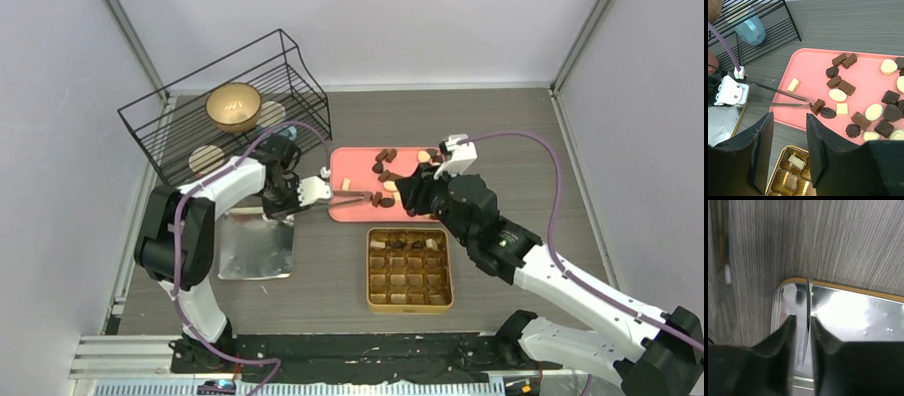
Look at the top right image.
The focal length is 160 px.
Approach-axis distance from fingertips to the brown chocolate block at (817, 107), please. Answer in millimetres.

Close to 131 millimetres.

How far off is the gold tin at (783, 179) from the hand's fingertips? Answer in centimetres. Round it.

22 centimetres away.

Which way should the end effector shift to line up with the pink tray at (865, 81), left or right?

Right, as far as I can tell.

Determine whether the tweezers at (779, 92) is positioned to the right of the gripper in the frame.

no

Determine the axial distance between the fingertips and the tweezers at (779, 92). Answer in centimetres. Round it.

Roughly 19 centimetres.

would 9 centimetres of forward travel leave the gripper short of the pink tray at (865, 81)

yes

